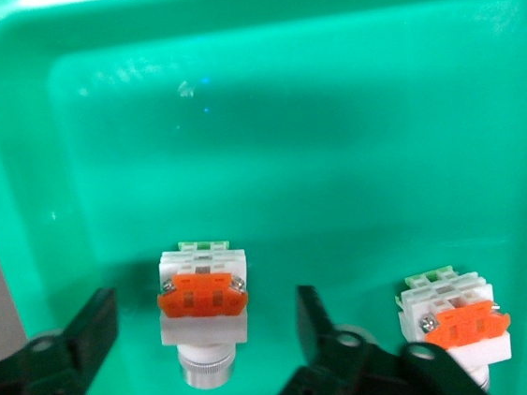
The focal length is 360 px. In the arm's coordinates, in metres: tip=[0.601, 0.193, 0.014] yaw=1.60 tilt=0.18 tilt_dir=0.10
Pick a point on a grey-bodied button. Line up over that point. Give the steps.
Grey-bodied button: pixel (203, 311)
Where the gripper would land: (207, 315)
Offset right in the image ~ -0.001 m
Offset up in the image ~ 0.010 m
Image right, in the arm's axes = (cos(yaw), sin(yaw)) = (cos(1.60), sin(1.60)) = (-0.029, 1.000)
Image up, in the arm's axes = (-sin(yaw), cos(yaw)) = (-1.000, -0.029)
Move = offset right * image right + offset up * image up = -0.001 * (-0.029, 1.000) + 0.010 * (-1.000, -0.029) = (-0.010, -0.001) m
Target = tip + move = (0.601, 0.193) + (-0.010, -0.001) = (0.591, 0.192) m
Length of the move = sqrt((-0.010)**2 + (-0.001)**2) = 0.010 m
Already lined up (within 0.02 m)? 0.010 < 0.02, so yes
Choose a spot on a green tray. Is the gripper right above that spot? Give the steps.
Green tray: pixel (209, 118)
Where the gripper would land: (207, 315)
Offset right in the image ~ 0.005 m
Offset up in the image ~ 0.087 m
Image right, in the arm's axes = (cos(yaw), sin(yaw)) = (cos(1.60), sin(1.60)) = (-0.029, 1.000)
Image up, in the arm's axes = (-sin(yaw), cos(yaw)) = (-1.000, -0.029)
Move = offset right * image right + offset up * image up = 0.005 * (-0.029, 1.000) + 0.087 * (-1.000, -0.029) = (-0.087, 0.002) m
Target = tip + move = (0.601, 0.193) + (-0.087, 0.002) = (0.514, 0.195) m
Length of the move = sqrt((-0.087)**2 + 0.002**2) = 0.087 m
Lined up (within 0.02 m)? 0.087 >= 0.02, so no
